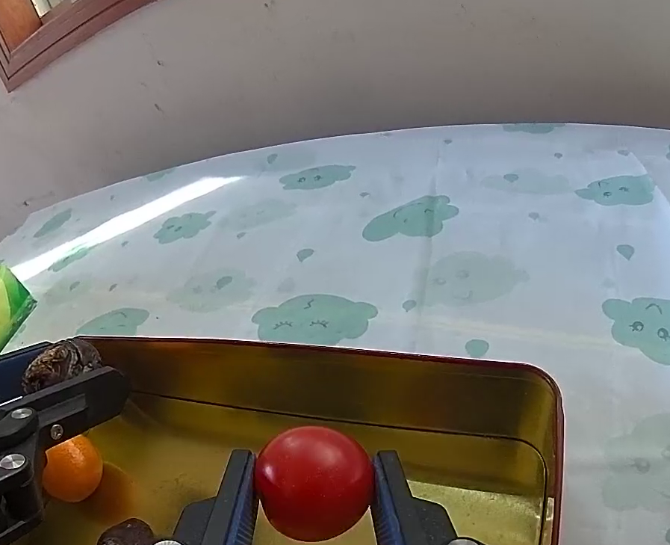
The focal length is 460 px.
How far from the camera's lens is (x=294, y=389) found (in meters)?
0.185

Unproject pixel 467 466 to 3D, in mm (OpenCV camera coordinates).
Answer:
(52, 73, 160)

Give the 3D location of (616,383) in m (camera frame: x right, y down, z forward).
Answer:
(0.125, 0.043, 0.171)

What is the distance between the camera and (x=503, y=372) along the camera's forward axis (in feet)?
0.449

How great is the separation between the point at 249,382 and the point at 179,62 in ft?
1.794

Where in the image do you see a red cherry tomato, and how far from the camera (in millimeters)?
(313,493), 96 millimeters

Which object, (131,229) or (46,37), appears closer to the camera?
(131,229)

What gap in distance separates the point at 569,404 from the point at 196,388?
171mm

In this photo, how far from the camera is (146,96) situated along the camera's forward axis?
0.624m

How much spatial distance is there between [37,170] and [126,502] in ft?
2.861

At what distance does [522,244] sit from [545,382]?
150 millimetres

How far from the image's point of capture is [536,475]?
149 mm

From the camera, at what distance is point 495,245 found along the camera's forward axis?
265 millimetres

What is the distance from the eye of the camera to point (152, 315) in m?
0.300

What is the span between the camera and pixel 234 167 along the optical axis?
18.53 inches

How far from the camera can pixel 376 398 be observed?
0.170 meters

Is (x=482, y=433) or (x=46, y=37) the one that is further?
(x=46, y=37)

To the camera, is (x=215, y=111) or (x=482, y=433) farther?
(x=215, y=111)
